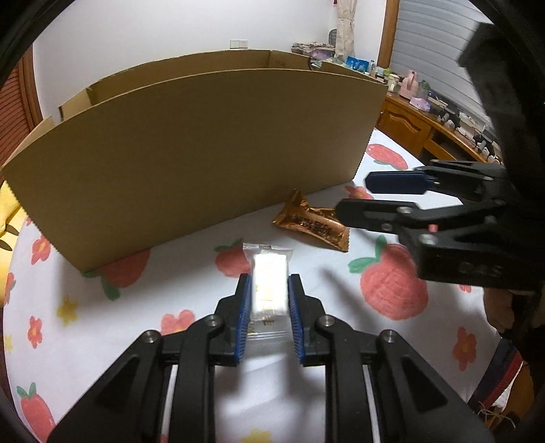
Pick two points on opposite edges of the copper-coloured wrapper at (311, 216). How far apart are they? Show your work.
True size ≈ 6.2 cm
Edge pixels: (284, 206), (349, 231)
Size in the image = sqrt((349 - 284)^2 + (231 - 206)^2) = 70 px
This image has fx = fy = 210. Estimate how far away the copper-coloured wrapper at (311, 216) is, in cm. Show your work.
Distance = focal length * true size / size in the image = 210 * 6.2 / 70 = 18.6 cm
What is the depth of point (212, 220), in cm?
17.0
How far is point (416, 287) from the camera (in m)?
0.154
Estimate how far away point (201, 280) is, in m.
0.147
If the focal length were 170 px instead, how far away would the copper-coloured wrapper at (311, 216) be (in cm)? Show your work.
Distance = focal length * true size / size in the image = 170 * 6.2 / 70 = 15.1 cm
